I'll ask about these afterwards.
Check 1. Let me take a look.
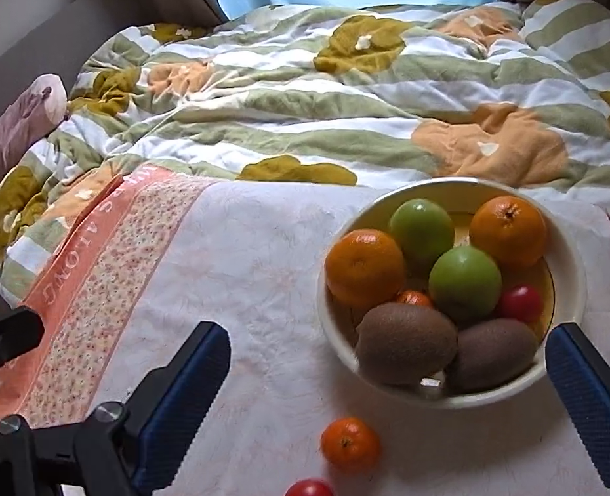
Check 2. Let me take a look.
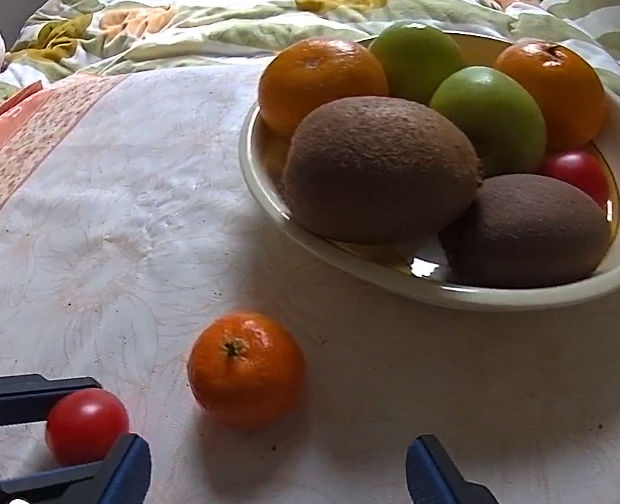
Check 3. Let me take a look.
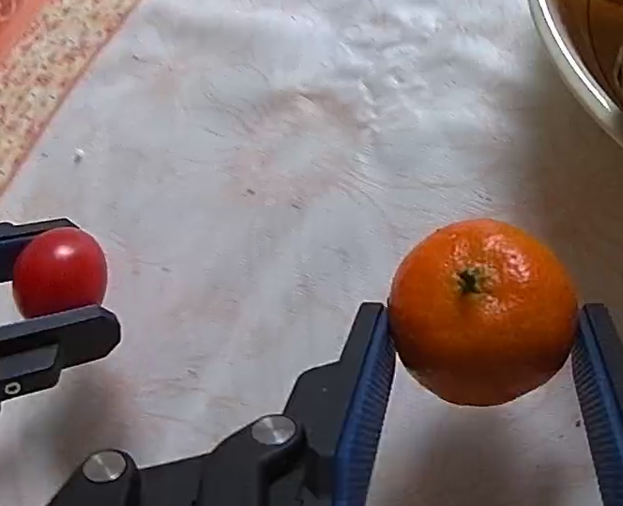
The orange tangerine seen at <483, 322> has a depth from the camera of 0.098 m.
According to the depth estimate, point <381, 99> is 0.191 m from the camera.
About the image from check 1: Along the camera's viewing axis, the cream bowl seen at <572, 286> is 0.240 m out.
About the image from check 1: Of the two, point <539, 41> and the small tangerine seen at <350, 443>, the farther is point <539, 41>.
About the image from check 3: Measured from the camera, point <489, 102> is 0.173 m away.
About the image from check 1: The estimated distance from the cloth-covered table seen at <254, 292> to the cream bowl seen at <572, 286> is 0.262 m.
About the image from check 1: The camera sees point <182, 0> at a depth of 1.369 m.
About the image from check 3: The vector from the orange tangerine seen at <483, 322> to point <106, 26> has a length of 0.272 m.
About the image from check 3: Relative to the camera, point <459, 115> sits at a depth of 0.176 m.
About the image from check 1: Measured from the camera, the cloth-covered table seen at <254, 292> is 0.358 m away.
